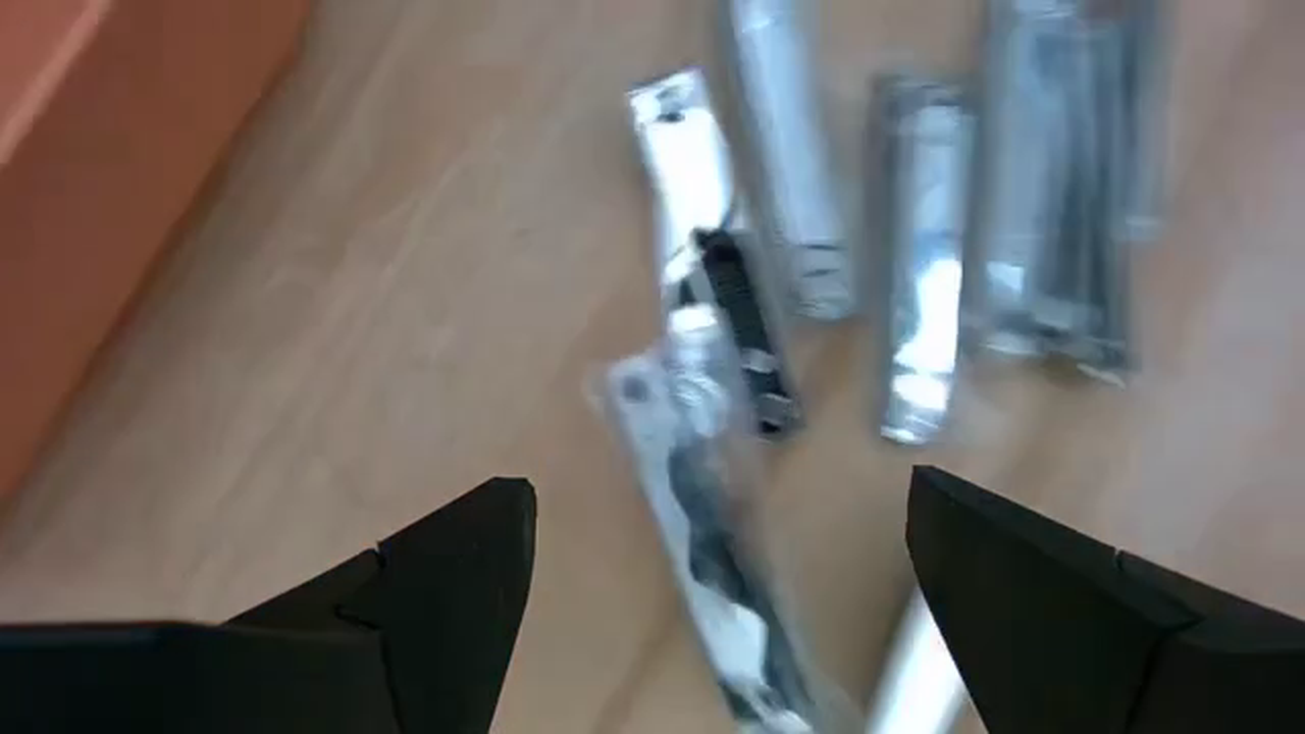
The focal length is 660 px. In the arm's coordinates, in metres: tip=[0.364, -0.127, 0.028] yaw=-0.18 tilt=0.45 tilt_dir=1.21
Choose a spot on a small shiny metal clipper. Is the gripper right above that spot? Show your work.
Small shiny metal clipper: at (714, 261)
Going straight down, the gripper lands at: (690, 475)
Gap right in the picture ≈ 0.005 m
Gap up in the picture ≈ 0.047 m
Picture right, in the arm's axes = (cos(yaw), sin(yaw)) = (cos(-0.18), sin(-0.18)) = (0.984, -0.179)
Picture up, in the arm's axes = (-sin(yaw), cos(yaw)) = (0.179, 0.984)
Move = gap right × picture right + gap up × picture up = 0.005 × (0.984, -0.179) + 0.047 × (0.179, 0.984) = (0.013, 0.045) m
Goal = tip + move = (0.364, -0.127) + (0.013, 0.045) = (0.377, -0.082) m
Distance to move = √(0.013² + 0.045²) = 0.047 m
Lined up (within 0.02 m)? 0.047 ≥ 0.02, so no
